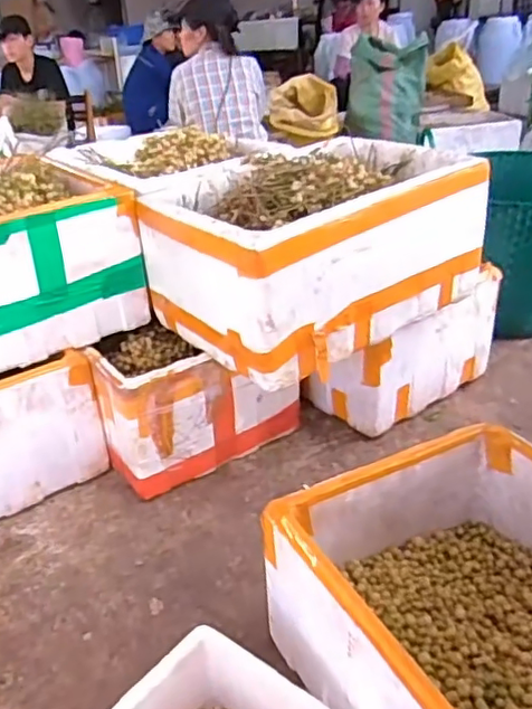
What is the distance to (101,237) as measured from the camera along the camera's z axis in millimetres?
1247

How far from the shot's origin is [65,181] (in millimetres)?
1444

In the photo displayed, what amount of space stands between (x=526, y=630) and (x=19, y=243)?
1033 millimetres

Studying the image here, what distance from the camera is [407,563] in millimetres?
1037

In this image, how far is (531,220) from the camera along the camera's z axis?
166.6 cm

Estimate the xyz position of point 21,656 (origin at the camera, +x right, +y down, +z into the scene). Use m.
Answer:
(-0.398, 0.493, 1.002)

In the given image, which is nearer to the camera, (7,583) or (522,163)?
(7,583)

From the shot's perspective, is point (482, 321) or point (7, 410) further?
point (482, 321)

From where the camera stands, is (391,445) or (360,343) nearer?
(360,343)

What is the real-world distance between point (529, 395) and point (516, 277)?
0.339m

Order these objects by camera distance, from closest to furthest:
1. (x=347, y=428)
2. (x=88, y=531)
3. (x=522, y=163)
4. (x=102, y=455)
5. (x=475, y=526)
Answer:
(x=475, y=526)
(x=88, y=531)
(x=102, y=455)
(x=347, y=428)
(x=522, y=163)

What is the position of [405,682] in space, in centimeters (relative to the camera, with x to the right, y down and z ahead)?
(14.7, 34.9, 68.2)

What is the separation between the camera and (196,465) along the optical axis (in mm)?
1373

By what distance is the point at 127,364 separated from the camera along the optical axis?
1.331 metres

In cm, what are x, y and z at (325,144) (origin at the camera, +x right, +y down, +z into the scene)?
(13.5, -48.4, 152.5)

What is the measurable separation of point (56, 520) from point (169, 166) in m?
0.833

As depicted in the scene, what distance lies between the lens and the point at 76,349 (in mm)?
1294

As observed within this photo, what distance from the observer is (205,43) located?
2396 millimetres

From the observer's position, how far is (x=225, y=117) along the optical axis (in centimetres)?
240.6

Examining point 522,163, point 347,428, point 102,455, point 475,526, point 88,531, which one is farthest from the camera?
point 522,163

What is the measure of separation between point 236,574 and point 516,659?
0.509 metres

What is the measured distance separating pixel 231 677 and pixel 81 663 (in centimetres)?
28.7

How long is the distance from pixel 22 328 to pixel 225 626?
26.69 inches
